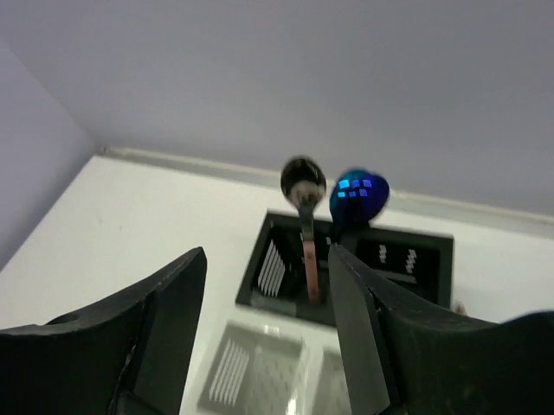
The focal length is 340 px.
Please compare the point at 306,401 and the point at 105,239 and say which is nearer to the camera.
The point at 306,401.
Give me the direct distance from the point at 537,118 to the point at 105,239. I need it in m. No need to be exact.
Approximately 0.61 m.
At what distance from the camera does the point at 233,318 appear (m)? No need to be exact.
Approximately 0.31 m.
Please estimate how far the point at 306,401 lies from the point at 501,180. I need it in m. No need to be exact.
Approximately 0.35 m.
What's the z-distance of the point at 270,198 from the camera (m)? No need to be exact.
Approximately 0.54 m.
Find out if the point at 523,66 is farther than 0.1 m from the camera
Yes.
